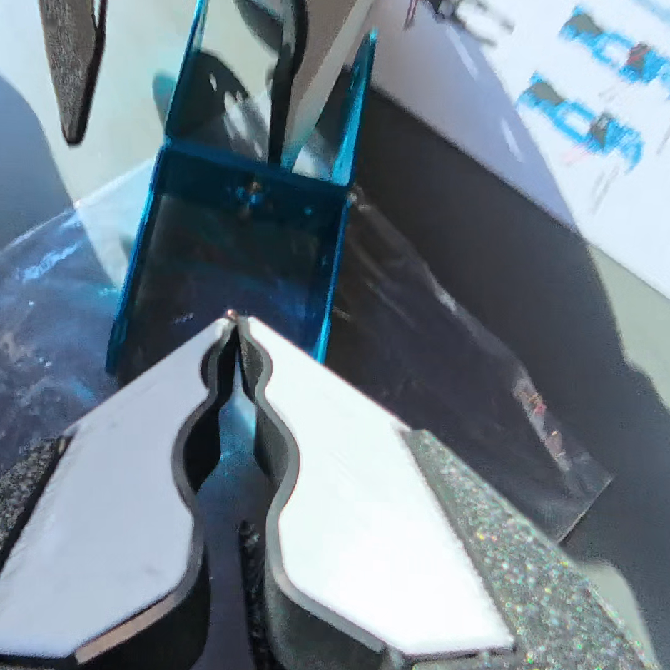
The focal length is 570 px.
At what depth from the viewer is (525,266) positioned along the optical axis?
0.219 metres

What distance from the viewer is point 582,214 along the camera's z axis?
23.4cm

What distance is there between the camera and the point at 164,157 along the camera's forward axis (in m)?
0.160

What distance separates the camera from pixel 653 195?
24.7 cm

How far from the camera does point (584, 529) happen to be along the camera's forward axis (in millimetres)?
196

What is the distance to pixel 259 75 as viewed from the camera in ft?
0.673

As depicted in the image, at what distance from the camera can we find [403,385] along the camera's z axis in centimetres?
18.9

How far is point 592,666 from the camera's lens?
0.064m

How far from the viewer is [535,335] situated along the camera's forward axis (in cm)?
21.2
